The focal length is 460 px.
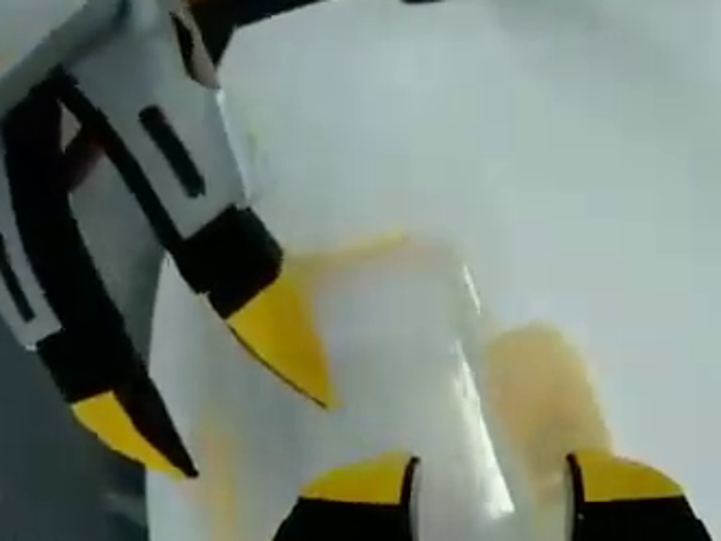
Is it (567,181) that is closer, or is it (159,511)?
(159,511)

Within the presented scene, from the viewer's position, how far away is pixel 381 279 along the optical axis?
26.7cm

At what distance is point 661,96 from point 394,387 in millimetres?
298

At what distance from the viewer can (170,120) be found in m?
0.106

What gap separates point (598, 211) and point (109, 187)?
0.352 m

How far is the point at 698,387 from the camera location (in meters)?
0.177

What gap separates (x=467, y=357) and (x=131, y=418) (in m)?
0.160

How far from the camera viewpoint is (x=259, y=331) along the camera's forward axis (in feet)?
0.424

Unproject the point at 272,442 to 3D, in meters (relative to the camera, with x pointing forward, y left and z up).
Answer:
(0.232, 0.051, -0.090)

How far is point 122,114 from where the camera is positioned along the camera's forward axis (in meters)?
0.102

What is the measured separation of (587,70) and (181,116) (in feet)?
1.124

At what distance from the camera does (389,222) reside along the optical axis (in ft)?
0.944

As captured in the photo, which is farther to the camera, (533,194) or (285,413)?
(533,194)

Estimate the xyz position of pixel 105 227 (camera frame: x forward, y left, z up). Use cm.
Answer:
(30.9, 19.6, 2.8)

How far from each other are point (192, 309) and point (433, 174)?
0.186 metres

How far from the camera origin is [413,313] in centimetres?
24.9

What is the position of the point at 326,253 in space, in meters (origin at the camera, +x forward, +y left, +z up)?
(0.289, 0.021, 0.011)

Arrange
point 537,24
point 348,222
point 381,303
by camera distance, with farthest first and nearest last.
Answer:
point 537,24 > point 348,222 > point 381,303

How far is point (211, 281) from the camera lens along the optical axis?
12.2 centimetres

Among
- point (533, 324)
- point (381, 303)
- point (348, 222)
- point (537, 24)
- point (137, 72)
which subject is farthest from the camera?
point (537, 24)

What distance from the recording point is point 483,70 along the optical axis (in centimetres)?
35.2

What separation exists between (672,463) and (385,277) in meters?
0.184

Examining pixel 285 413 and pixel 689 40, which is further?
pixel 689 40
